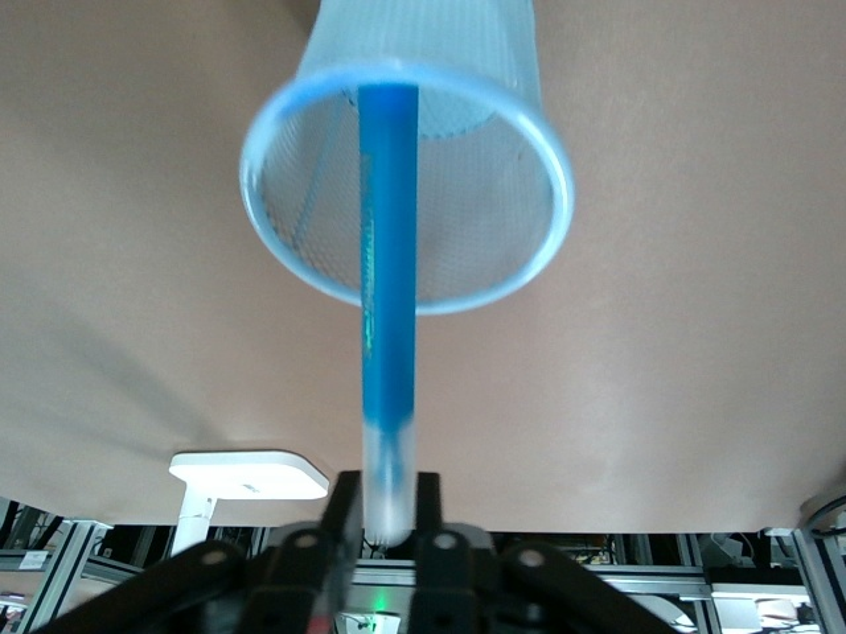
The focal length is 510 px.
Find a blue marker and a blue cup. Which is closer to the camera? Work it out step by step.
Blue marker: pixel (384, 264), depth ~ 12.2 cm
Blue cup: pixel (529, 223), depth ~ 16.1 cm
Depths: 12.2 < 16.1
Closer to the camera: blue marker
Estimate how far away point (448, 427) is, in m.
0.477
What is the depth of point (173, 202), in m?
0.269
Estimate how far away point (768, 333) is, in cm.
33.3
